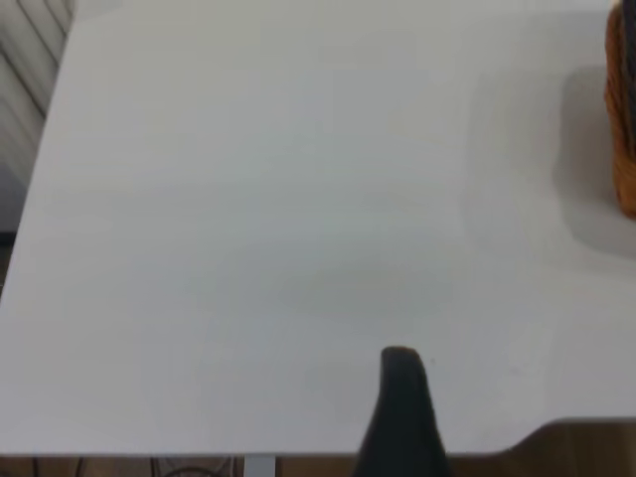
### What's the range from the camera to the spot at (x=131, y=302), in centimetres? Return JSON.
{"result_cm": 51.6}

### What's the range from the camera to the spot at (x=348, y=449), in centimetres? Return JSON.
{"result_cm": 45.5}

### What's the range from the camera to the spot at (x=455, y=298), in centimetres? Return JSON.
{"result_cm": 50.5}

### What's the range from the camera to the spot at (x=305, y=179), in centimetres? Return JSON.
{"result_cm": 56.5}

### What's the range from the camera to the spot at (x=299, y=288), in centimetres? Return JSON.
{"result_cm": 51.5}

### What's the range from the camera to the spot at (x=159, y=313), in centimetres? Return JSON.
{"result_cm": 51.0}

